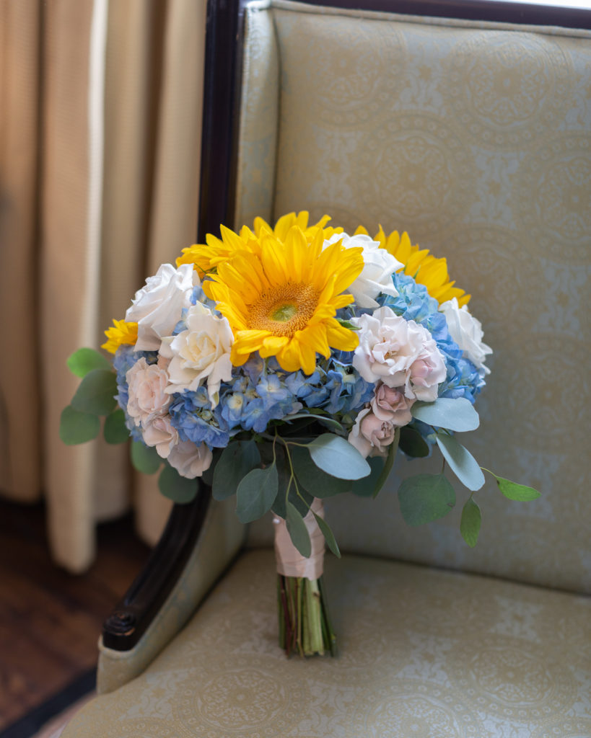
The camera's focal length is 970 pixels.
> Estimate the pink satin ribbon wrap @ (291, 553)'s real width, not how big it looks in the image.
Roughly 4.5 cm.
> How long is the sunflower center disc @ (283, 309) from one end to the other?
Roughly 5.9 cm.
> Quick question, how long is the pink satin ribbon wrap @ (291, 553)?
Roughly 7.2 cm.
